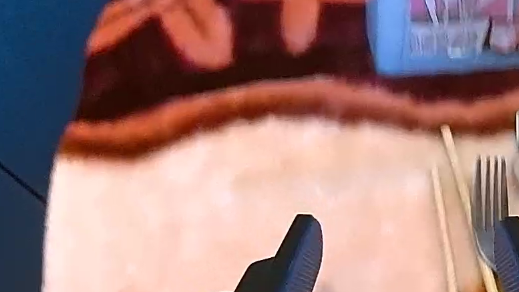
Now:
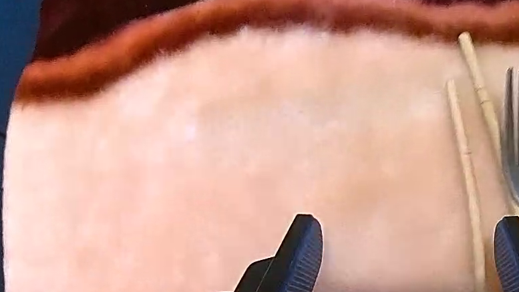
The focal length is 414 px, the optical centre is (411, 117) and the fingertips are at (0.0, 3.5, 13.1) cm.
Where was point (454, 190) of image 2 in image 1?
[435, 250]
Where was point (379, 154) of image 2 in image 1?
[378, 220]
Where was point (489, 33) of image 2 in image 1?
[466, 126]
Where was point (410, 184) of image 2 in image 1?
[400, 244]
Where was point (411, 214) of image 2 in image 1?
[401, 267]
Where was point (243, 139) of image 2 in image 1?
[270, 206]
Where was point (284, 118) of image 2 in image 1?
[303, 191]
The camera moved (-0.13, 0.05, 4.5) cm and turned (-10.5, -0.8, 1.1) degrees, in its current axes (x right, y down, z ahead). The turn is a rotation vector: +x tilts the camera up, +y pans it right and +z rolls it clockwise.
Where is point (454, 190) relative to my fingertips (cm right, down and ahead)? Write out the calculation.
Match in image 1: (435, 250)
Lens distortion: too large to triangulate
Estimated depth ~ 14.5 cm
Right of the camera = (x - centre x) * depth / focal length = (454 - 411) * 14.5 / 414 = 1.5 cm
Down from the camera = (y - centre y) * depth / focal length = (190 - 117) * 14.5 / 414 = 2.6 cm
From the fingertips = (right, down, depth) - fingertips = (1.5, 2.6, 14.5) - (0.0, 3.5, 13.1) = (1.5, -0.9, 1.4) cm
Between the fingers? no
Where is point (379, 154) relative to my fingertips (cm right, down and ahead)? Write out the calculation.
Match in image 1: (378, 220)
Lens distortion: too large to triangulate
Estimated depth ~ 14.8 cm
Right of the camera = (x - centre x) * depth / focal length = (379 - 411) * 14.8 / 414 = -1.1 cm
Down from the camera = (y - centre y) * depth / focal length = (154 - 117) * 14.8 / 414 = 1.3 cm
From the fingertips = (right, down, depth) - fingertips = (-1.1, 1.3, 14.8) - (0.0, 3.5, 13.1) = (-1.1, -2.2, 1.7) cm
Between the fingers? no
